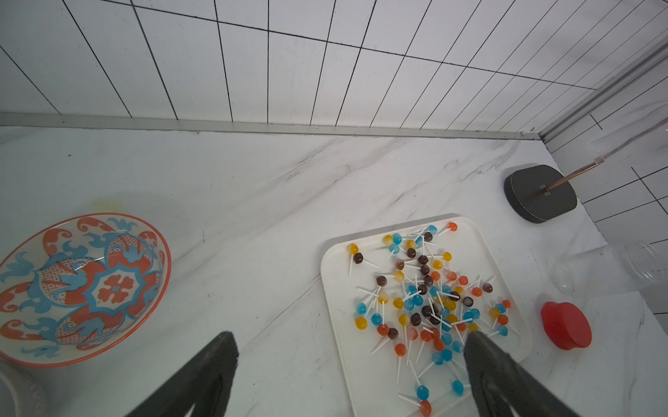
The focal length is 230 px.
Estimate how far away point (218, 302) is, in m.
0.269
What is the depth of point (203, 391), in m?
0.075
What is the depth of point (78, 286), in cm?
22.5
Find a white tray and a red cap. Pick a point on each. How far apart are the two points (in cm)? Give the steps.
White tray: pixel (370, 371), depth ≈ 28.5 cm
Red cap: pixel (567, 327), depth ≈ 37.4 cm
Gap in the image plane ≈ 32.3 cm
Depth gap = 37.4 - 28.5 = 8.9 cm
Total distance = sqrt(gap in the image plane^2 + depth gap^2) = sqrt(32.3^2 + 8.9^2) = 33.5 cm
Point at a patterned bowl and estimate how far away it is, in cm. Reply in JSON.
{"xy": [84, 278], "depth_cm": 22.9}
